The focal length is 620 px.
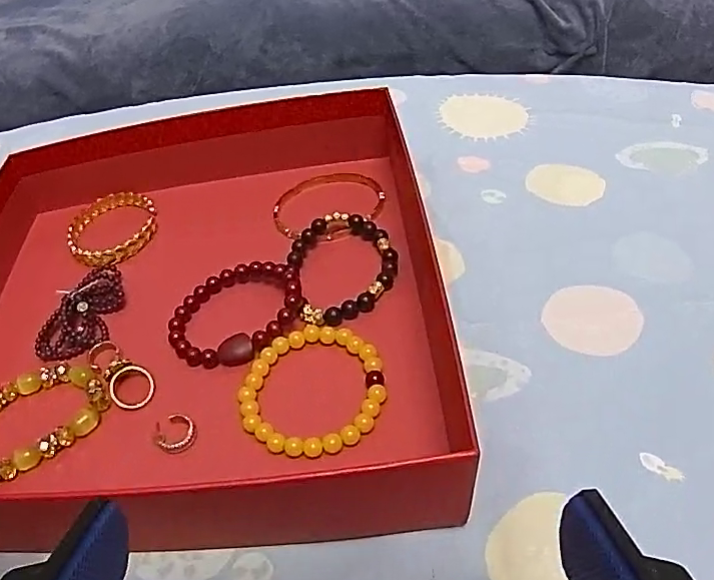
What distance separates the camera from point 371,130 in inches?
14.18

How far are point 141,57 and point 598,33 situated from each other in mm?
658

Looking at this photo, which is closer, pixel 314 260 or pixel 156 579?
pixel 156 579

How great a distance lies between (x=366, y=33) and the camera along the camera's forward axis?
81.7cm

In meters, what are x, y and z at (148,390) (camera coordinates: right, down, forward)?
(-0.092, 0.043, 0.260)

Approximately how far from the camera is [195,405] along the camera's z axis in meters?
0.255

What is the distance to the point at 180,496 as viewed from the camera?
0.569ft

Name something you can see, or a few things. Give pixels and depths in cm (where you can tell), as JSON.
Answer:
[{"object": "small hoop earring", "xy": [178, 435]}, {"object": "shallow red tray", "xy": [201, 518], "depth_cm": 18.6}]

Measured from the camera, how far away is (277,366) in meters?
0.265

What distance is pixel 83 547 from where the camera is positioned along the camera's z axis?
0.084 meters

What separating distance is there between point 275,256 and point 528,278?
127 millimetres

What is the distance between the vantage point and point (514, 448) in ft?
0.748

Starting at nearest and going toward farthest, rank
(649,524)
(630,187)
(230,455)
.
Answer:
1. (649,524)
2. (230,455)
3. (630,187)

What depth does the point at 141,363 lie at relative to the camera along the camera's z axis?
0.900ft

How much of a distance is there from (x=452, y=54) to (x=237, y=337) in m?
0.691

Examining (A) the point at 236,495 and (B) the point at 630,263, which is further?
(B) the point at 630,263

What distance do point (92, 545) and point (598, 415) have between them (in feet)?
0.669

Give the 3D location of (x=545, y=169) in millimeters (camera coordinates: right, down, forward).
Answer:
(113, -73, 358)
